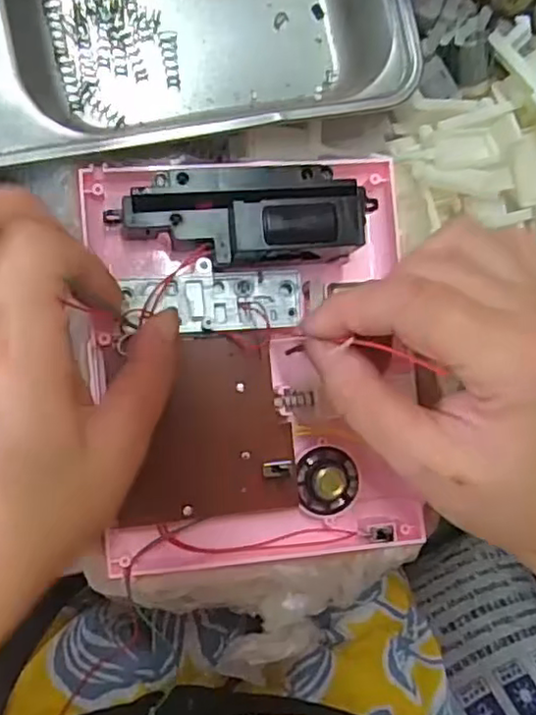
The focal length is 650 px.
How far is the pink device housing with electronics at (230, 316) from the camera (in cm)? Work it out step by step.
Opposite edges: (251, 162), (251, 564)
Real span: about 16.6 cm
Span in the image = 564 - 162 = 402 px
Distance = focal length * real span / span in the image = 650 * 16.6 / 402 = 26.8 cm
